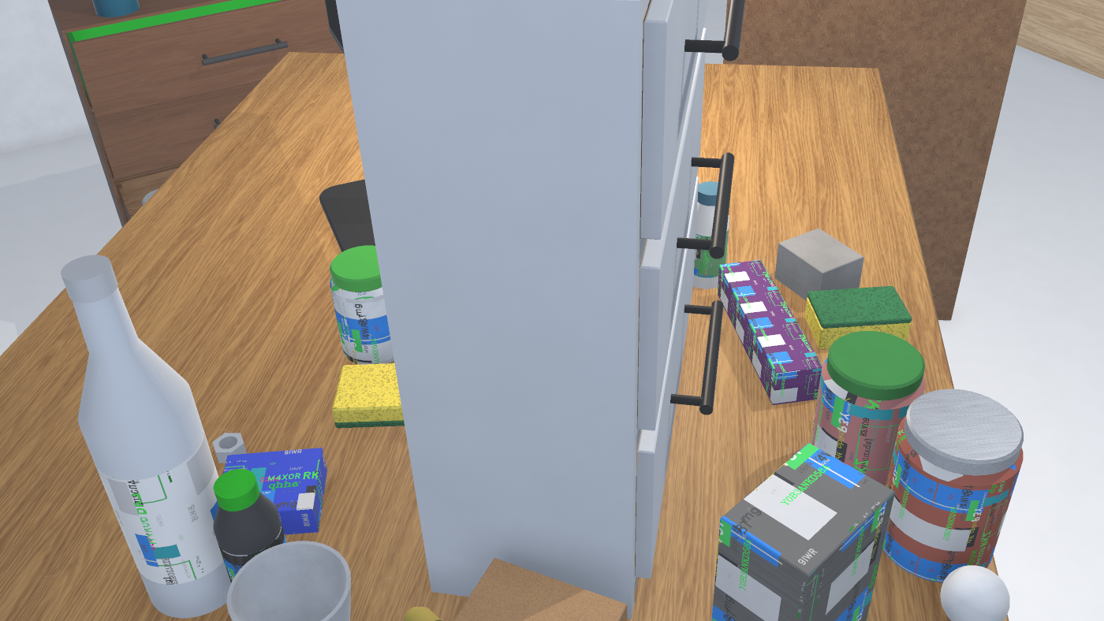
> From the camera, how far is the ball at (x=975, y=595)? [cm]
73.8 centimeters
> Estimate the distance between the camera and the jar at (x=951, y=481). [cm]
73.5 centimeters
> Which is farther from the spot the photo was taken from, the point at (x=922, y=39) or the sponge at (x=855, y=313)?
the point at (x=922, y=39)
